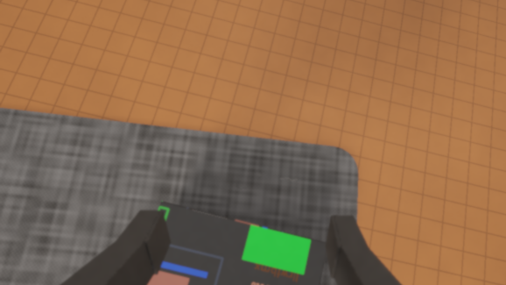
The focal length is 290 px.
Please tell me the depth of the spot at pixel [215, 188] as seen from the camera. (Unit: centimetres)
Its depth is about 18.3cm.
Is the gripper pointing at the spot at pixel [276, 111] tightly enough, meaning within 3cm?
Yes
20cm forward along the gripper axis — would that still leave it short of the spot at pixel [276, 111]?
No
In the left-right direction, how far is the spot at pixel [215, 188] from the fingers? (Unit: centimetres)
2.7cm to the left, approximately.
